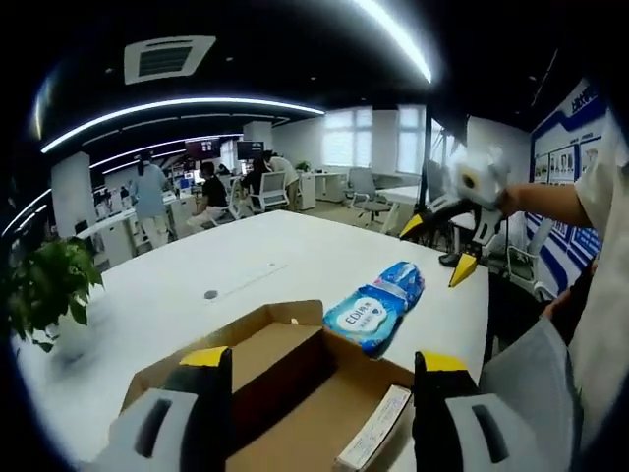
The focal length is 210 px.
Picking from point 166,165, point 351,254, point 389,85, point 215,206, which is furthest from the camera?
point 166,165

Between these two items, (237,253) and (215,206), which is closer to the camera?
(237,253)

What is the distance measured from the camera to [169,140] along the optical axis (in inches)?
150.24

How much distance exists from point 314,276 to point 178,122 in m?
5.56

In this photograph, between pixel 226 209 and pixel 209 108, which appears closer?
pixel 226 209

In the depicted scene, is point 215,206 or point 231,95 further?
point 231,95

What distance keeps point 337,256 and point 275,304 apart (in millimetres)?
353

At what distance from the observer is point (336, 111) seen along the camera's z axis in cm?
427.1

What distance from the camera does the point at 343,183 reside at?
4.43 m

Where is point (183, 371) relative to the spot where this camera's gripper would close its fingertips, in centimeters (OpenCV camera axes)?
(-6.0, 0.1, -5.8)

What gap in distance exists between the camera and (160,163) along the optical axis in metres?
4.13

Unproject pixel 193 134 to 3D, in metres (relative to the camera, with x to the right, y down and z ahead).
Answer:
(-3.707, -3.453, 4.221)

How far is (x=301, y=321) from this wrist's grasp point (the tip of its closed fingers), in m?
0.20

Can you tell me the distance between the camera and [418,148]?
11.819ft

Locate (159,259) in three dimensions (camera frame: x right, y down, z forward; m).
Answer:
(-0.670, 0.011, 0.649)

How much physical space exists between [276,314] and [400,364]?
0.790ft

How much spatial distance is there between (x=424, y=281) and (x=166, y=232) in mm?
2885

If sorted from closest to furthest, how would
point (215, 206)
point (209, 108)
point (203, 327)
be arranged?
1. point (203, 327)
2. point (215, 206)
3. point (209, 108)

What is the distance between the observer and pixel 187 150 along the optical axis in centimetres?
221.4

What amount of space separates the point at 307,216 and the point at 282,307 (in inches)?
32.27

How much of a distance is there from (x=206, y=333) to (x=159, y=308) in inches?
7.72

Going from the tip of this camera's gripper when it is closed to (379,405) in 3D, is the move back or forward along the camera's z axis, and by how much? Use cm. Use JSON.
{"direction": "forward", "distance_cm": 6.2}

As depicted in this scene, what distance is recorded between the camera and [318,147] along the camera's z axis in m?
4.92

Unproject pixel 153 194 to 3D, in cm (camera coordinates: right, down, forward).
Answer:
(-208.8, -76.2, 181.0)

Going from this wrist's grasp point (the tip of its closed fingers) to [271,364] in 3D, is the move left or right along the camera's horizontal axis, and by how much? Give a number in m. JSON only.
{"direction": "left", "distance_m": 0.059}

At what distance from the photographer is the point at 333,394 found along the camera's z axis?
256 millimetres

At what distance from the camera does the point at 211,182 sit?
222.5 centimetres
